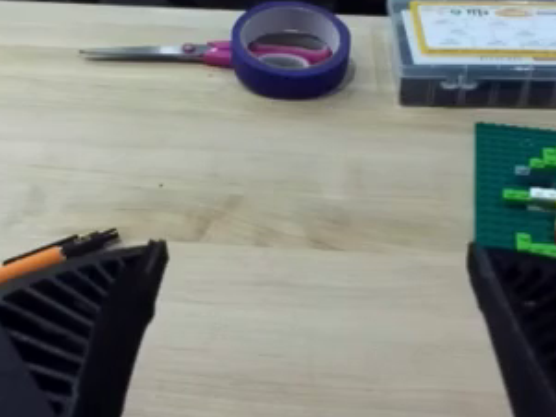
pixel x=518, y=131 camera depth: 0.484 m
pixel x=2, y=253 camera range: 0.404 m
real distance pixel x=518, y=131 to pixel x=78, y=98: 0.334 m
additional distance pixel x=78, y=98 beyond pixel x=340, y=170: 0.071 m
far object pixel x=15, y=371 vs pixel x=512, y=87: pixel x=512, y=87
